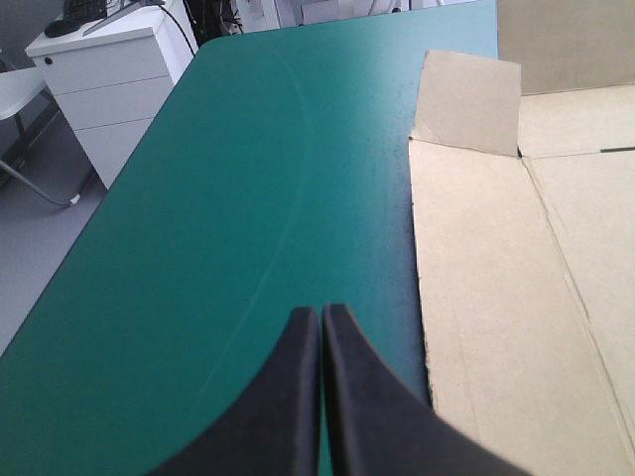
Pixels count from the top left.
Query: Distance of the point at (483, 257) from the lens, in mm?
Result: The depth is 346 mm.
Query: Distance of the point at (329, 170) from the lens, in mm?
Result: The depth is 454 mm.
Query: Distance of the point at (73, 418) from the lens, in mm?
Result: The depth is 311 mm.
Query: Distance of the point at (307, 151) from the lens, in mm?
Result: The depth is 484 mm.
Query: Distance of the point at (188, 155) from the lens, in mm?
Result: The depth is 516 mm.
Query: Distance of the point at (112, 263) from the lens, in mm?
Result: The depth is 411 mm.
